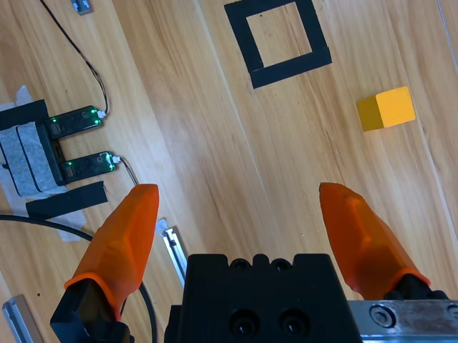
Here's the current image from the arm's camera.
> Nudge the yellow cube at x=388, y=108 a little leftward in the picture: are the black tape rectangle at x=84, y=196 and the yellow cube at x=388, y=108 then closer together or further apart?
closer together
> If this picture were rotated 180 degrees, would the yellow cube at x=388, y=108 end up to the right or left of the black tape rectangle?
left
